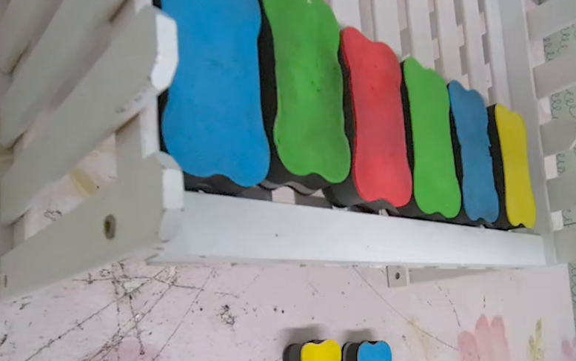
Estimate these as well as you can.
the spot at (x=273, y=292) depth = 14 inches.
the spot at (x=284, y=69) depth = 8 inches.
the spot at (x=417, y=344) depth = 17 inches.
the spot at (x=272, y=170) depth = 7 inches.
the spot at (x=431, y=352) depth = 17 inches.
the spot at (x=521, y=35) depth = 14 inches.
